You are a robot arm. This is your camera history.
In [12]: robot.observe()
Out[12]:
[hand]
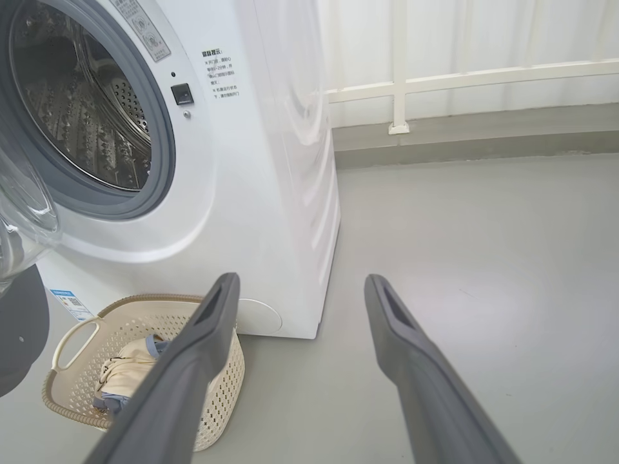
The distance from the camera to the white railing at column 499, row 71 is 0.976m.
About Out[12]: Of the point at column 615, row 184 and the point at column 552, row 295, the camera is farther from the point at column 615, row 184.
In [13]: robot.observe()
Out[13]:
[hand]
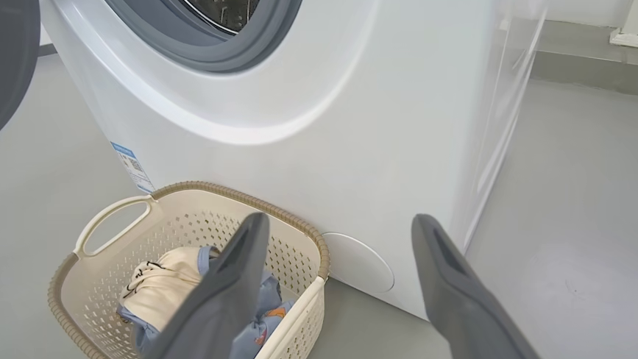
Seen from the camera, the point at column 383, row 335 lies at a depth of 0.445m.
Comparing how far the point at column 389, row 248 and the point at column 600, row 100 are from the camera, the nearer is the point at column 389, row 248.
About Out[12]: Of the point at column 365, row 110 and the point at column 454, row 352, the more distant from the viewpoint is the point at column 365, row 110.
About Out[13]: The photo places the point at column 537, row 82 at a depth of 0.835m.
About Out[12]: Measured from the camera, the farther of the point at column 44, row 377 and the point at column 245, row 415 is the point at column 44, row 377.
